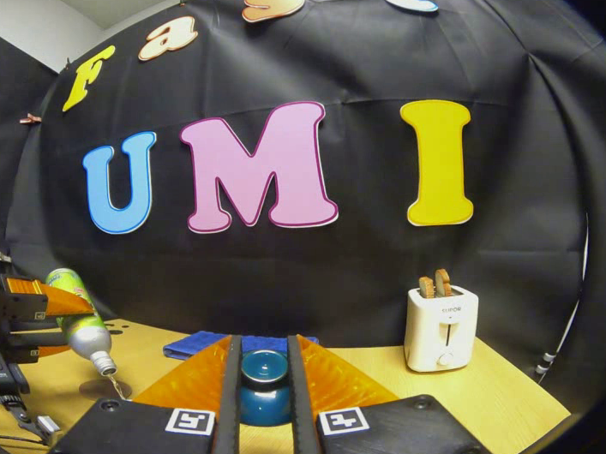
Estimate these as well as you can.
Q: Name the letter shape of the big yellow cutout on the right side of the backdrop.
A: A capital letter I
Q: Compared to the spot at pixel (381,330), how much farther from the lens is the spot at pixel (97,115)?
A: 6.7 in
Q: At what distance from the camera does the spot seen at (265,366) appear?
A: 4.3 in
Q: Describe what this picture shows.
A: A gripper with orange fingers holds a blue-green object over a wooden table, with a tilted green bottle on the left, a white toaster on the right and colorful letters on a black backdrop behind.
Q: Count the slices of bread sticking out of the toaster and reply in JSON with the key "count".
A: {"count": 2}
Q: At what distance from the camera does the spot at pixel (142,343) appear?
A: 24.8 in
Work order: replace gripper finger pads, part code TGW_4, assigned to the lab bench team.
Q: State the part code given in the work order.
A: TGW_4
